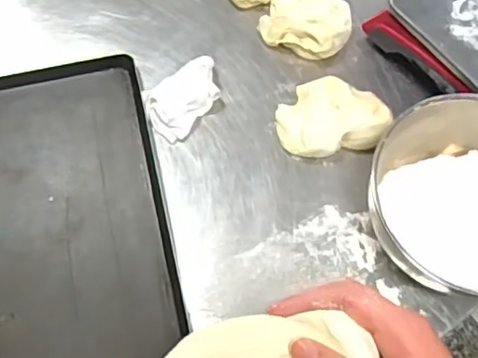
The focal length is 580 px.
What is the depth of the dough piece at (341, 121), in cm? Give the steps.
Edge pixels: (274, 116), (393, 116)
Actual span ≈ 15.9 cm
Span in the image = 393 − 274 = 119 px
Depth = focal length × actual span ÷ span in the image = 580 × 15.9 ÷ 119 = 77.5 cm
